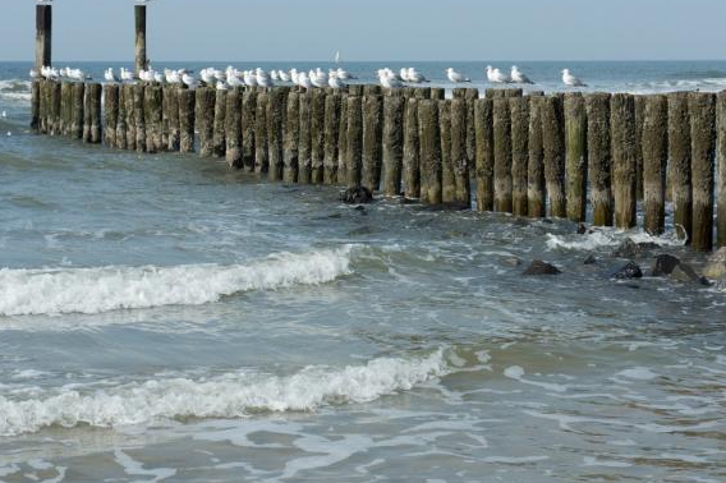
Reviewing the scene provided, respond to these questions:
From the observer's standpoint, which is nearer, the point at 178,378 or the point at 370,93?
the point at 178,378

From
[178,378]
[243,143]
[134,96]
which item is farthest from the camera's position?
[134,96]

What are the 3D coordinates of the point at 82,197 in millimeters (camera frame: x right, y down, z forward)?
(-3691, -580, 17714)

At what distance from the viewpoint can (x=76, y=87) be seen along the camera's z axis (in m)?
28.2

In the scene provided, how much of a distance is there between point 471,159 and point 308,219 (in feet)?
7.02

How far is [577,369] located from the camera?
8.74 m

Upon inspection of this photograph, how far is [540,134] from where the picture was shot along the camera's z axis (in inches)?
588

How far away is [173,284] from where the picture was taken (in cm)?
1133

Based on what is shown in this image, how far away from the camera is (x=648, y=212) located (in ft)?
44.8

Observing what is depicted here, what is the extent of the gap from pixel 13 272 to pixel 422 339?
3.80 metres

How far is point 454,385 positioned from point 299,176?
1115 centimetres

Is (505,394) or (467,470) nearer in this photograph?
(467,470)

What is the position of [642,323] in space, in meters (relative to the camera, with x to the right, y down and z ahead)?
(2.11, 0.62, 10.18)

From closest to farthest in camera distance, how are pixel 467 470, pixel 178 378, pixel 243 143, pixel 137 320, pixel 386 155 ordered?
pixel 467 470
pixel 178 378
pixel 137 320
pixel 386 155
pixel 243 143

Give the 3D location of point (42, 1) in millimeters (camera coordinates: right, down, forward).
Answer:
(-7455, -5580, 31351)

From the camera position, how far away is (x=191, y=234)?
14.6 m

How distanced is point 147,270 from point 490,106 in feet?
17.9

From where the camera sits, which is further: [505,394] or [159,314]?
[159,314]

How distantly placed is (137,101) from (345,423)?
60.1 feet

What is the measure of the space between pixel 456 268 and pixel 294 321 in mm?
2911

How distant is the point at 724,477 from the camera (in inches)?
252

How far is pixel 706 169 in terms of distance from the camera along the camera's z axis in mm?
12886

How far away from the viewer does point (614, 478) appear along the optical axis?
636cm
